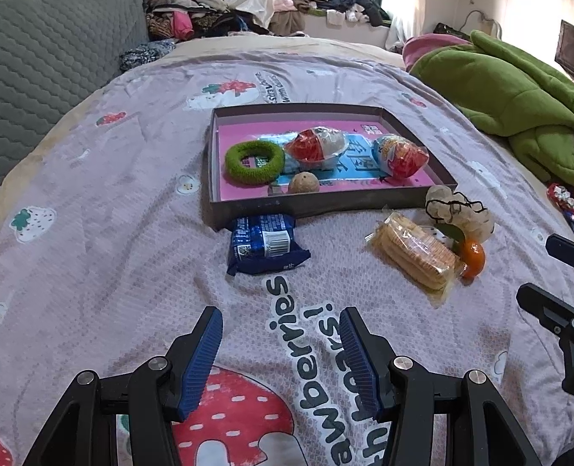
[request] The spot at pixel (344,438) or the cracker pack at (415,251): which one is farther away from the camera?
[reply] cracker pack at (415,251)
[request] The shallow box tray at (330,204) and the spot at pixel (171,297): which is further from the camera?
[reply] shallow box tray at (330,204)
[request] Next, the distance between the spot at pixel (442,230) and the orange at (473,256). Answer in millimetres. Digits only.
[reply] 41
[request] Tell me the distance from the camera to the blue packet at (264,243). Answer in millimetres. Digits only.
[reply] 211
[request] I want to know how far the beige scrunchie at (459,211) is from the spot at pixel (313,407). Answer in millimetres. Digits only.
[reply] 202
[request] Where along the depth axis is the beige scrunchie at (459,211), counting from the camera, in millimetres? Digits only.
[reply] 201
